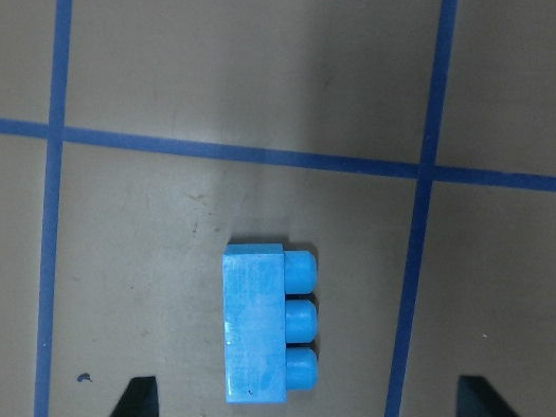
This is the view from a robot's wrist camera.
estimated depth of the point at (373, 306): 33 centimetres
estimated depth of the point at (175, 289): 33 centimetres
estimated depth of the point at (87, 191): 32 centimetres
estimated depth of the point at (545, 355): 34 centimetres
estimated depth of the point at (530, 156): 31 centimetres
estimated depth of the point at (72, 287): 33 centimetres
